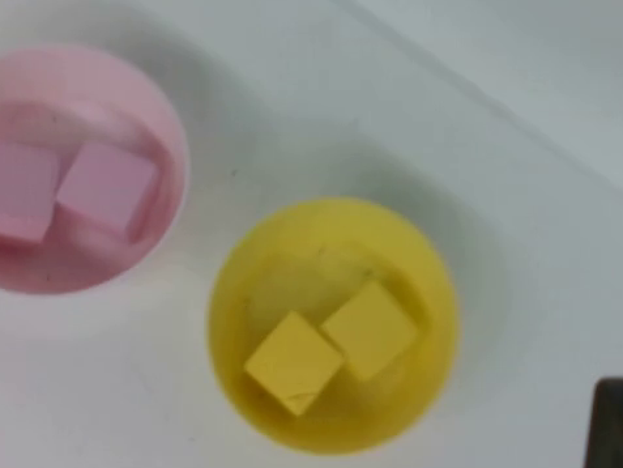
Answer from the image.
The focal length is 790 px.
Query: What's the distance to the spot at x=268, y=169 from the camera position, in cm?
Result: 42.8 centimetres
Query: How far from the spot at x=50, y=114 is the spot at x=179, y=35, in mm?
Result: 83 millimetres
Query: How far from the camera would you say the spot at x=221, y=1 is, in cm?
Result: 44.6 centimetres
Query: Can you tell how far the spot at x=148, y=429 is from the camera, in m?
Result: 0.393 metres
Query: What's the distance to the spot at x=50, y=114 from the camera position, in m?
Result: 0.407 metres
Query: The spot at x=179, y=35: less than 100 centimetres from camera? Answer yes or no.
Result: Yes
